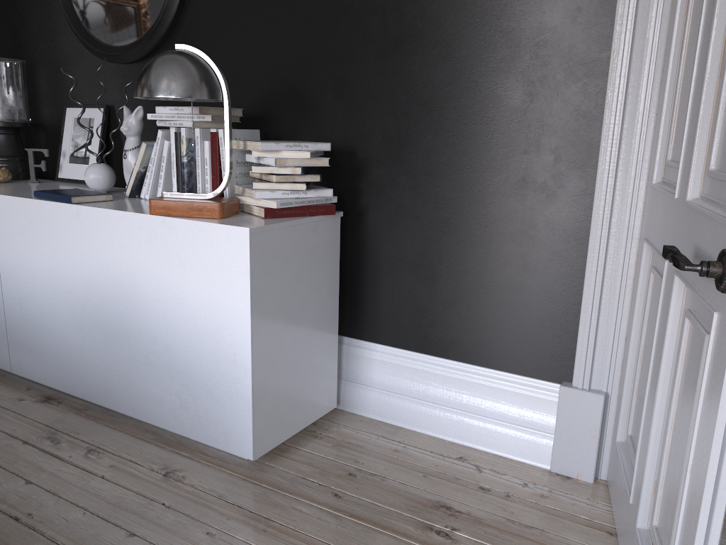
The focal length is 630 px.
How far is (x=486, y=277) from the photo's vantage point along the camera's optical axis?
2.36 m

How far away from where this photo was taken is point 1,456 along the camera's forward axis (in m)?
2.32

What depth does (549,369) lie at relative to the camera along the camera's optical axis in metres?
2.30

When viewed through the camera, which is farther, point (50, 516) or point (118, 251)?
point (118, 251)

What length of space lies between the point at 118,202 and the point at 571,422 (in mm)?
1970

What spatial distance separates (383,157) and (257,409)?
42.3 inches

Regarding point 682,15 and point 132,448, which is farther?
point 132,448

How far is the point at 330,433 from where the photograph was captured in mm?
2555

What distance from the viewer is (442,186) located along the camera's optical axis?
93.5 inches

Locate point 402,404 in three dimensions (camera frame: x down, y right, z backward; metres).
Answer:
(0.50, 0.16, -2.61)

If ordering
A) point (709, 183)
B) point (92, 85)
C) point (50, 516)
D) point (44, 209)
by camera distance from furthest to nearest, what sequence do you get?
1. point (92, 85)
2. point (44, 209)
3. point (50, 516)
4. point (709, 183)

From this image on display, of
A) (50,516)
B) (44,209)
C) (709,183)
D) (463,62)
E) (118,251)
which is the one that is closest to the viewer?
(709,183)

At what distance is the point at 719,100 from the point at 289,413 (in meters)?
1.74

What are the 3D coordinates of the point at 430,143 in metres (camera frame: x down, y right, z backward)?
(-0.53, 0.25, -2.37)

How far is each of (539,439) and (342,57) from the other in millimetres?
1652

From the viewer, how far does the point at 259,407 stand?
223 centimetres

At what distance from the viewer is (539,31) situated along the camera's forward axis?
2092mm

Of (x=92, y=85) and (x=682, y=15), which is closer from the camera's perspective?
(x=682, y=15)

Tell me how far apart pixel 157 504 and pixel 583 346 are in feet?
5.02

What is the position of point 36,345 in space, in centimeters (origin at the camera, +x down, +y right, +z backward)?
(27, -146, -281)

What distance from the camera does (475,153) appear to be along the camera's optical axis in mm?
2284

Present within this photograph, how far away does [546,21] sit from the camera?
6.80 ft

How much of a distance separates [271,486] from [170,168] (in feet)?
4.53
